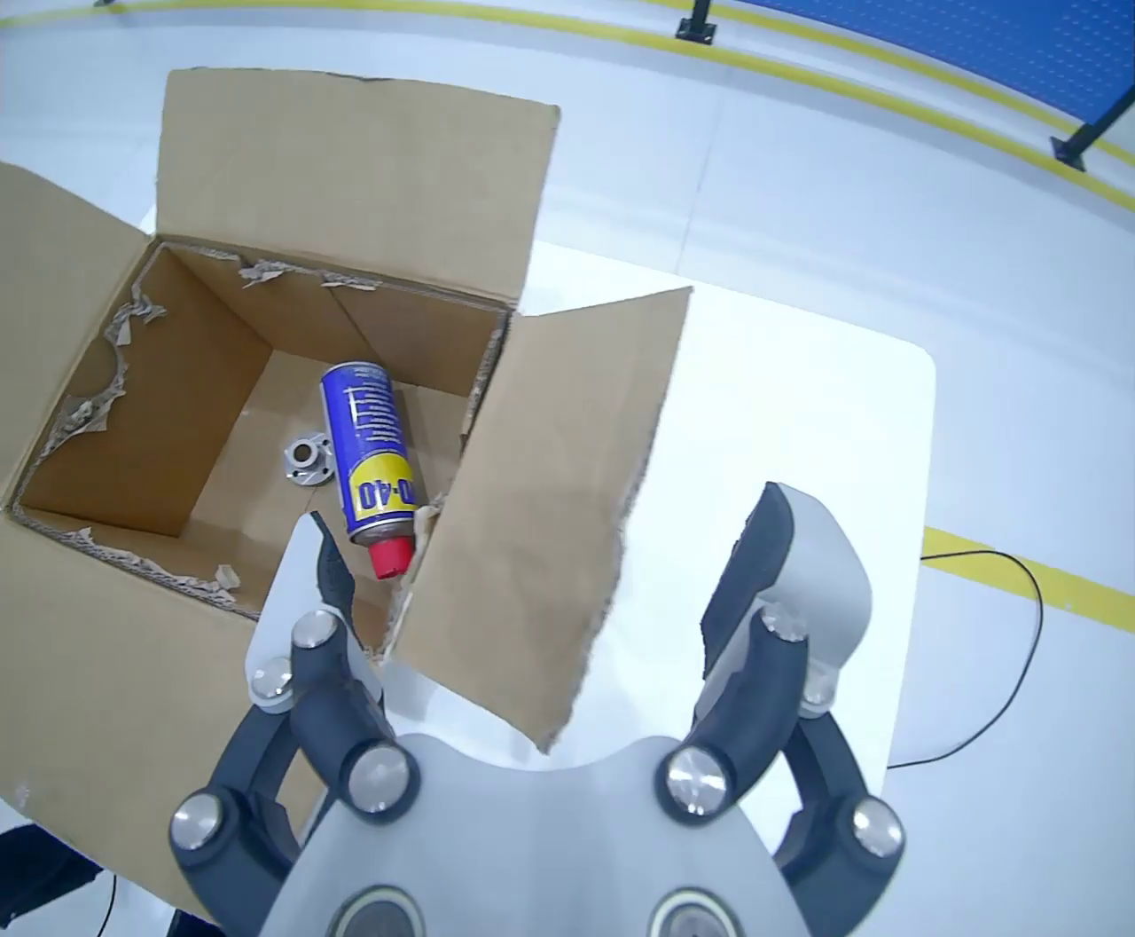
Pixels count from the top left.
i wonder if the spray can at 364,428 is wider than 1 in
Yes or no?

Yes

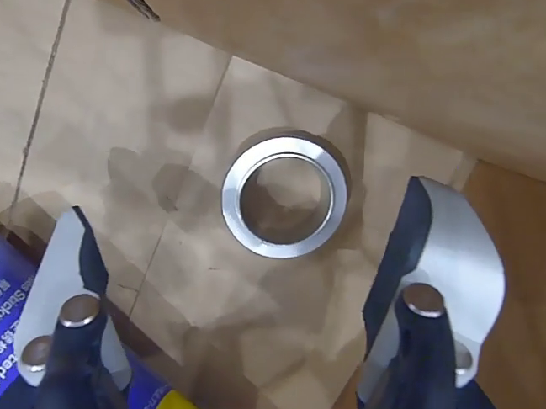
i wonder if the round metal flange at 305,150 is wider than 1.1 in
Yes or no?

Yes

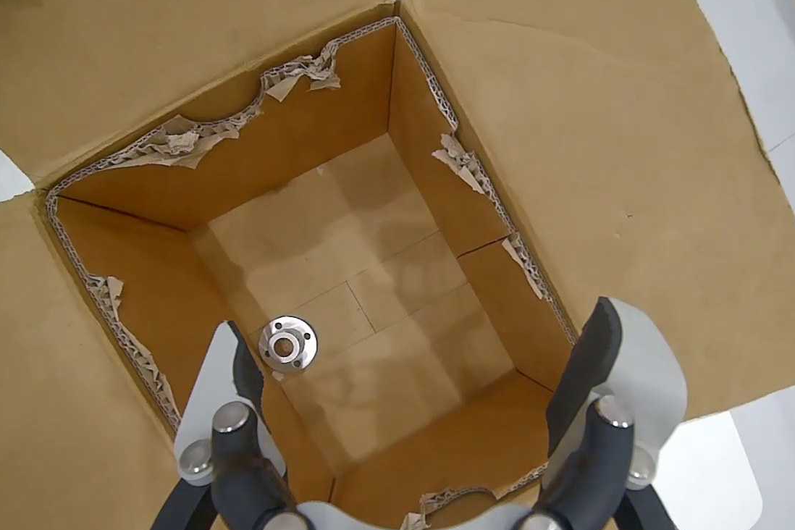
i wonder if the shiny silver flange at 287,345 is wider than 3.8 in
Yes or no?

No

